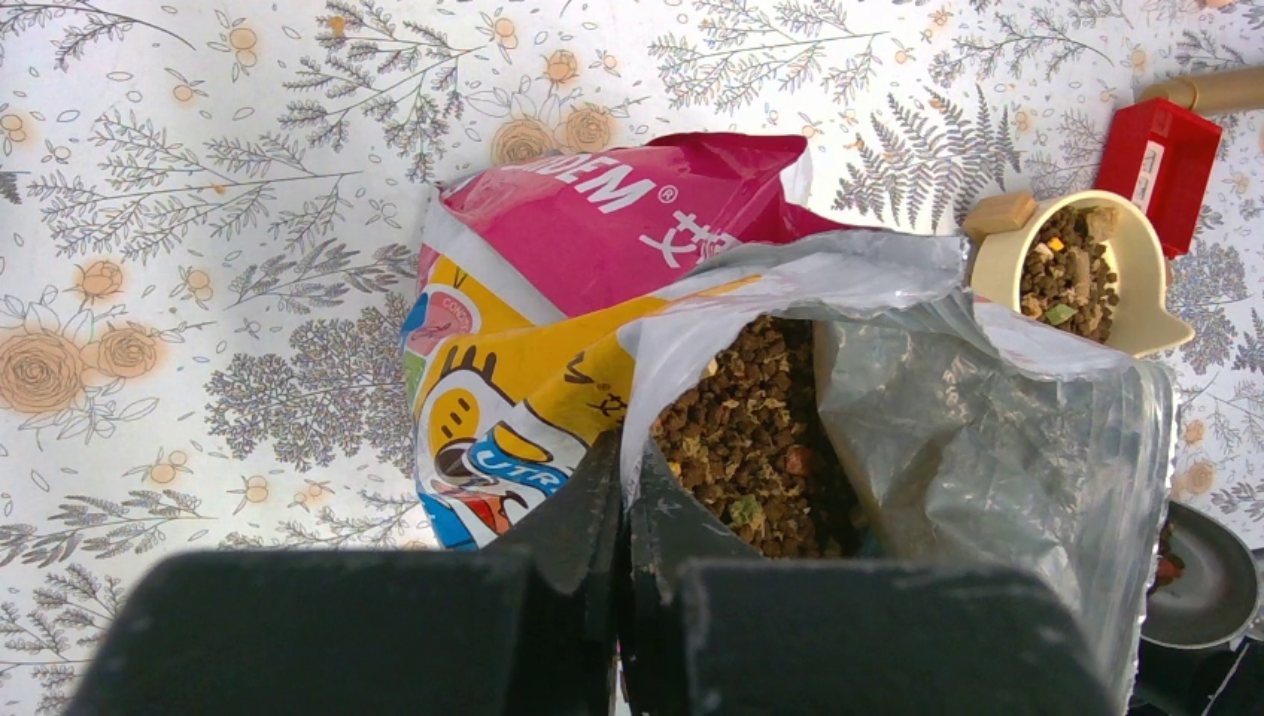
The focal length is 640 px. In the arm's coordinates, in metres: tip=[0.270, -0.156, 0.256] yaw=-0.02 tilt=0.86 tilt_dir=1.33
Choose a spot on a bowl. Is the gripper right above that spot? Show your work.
Bowl: at (1200, 610)
Where the gripper would land: (528, 378)
Offset right in the image ≈ 0.363 m
Offset up in the image ≈ -0.127 m
Image right, in the arm's axes = (cos(yaw), sin(yaw)) = (cos(-0.02), sin(-0.02)) = (1.000, -0.020)
Image up, in the arm's axes = (-sin(yaw), cos(yaw)) = (0.020, 1.000)
Move = offset right · image right + offset up · image up = 0.363 · (1.000, -0.020) + (-0.127) · (0.020, 1.000) = (0.360, -0.134) m
Goal = tip + move = (0.270, -0.156) + (0.360, -0.134) = (0.630, -0.290) m
Length of the move = √(0.360² + (-0.134)²) = 0.384 m
Lined up (within 0.02 m)? 0.384 ≥ 0.02, so no
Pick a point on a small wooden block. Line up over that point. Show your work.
Small wooden block: at (1002, 212)
Where the gripper would land: (528, 378)
Offset right in the image ≈ 0.305 m
Offset up in the image ≈ 0.109 m
Image right, in the arm's axes = (cos(yaw), sin(yaw)) = (cos(-0.02), sin(-0.02)) = (1.000, -0.020)
Image up, in the arm's axes = (-sin(yaw), cos(yaw)) = (0.020, 1.000)
Move = offset right · image right + offset up · image up = 0.305 · (1.000, -0.020) + 0.109 · (0.020, 1.000) = (0.307, 0.103) m
Goal = tip + move = (0.270, -0.156) + (0.307, 0.103) = (0.577, -0.053) m
Length of the move = √(0.307² + 0.103²) = 0.324 m
Lined up before moving (within 0.02 m)? 0.324 ≥ 0.02, so no
